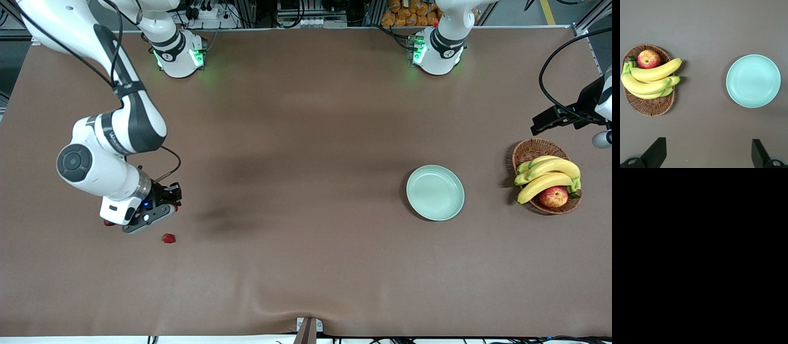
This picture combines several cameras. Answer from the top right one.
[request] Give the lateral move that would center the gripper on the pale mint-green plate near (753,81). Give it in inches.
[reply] To line the gripper up with the pale mint-green plate near (753,81), it needs to move 5.6 in right.
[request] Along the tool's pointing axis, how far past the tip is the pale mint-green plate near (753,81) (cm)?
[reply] The approach depth from the fingertips to the pale mint-green plate near (753,81) is about 39.9 cm.
